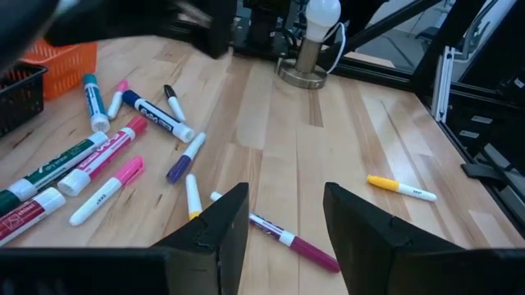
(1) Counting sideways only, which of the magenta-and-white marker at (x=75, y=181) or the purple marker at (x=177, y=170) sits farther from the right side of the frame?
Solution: the magenta-and-white marker
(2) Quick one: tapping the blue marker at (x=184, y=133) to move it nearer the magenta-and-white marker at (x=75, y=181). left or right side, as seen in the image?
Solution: right
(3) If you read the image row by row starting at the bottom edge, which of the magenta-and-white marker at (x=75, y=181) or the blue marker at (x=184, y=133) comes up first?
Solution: the magenta-and-white marker
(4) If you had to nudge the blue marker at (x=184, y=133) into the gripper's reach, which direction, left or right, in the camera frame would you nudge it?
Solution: right
